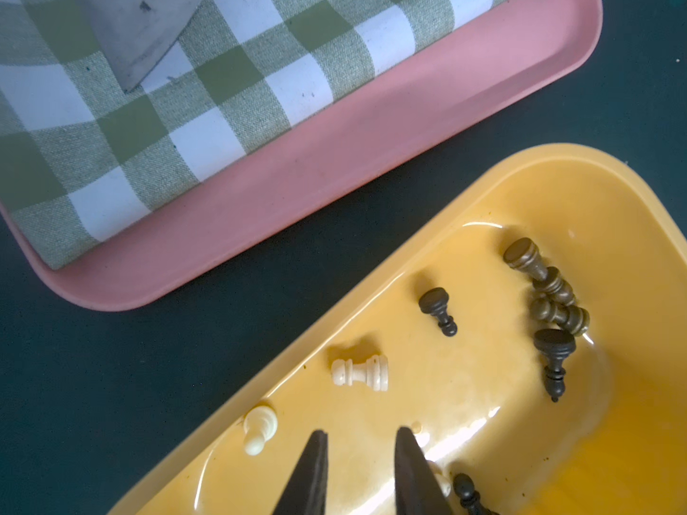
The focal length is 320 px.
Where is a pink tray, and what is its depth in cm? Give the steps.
Pixel: (352, 158)
Opposite edges: (33, 267), (596, 45)
Span in the image = sqrt((596 - 33)^2 + (267 - 45)^2) = 605 px
Real span: about 28.5 cm
Distance = focal length * real span / span in the image = 320 * 28.5 / 605 = 15.1 cm
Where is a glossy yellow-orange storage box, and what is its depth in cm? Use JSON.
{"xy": [680, 272], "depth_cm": 12.4}
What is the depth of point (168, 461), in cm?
9.4
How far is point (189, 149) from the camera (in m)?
0.14
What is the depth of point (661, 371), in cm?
15.4
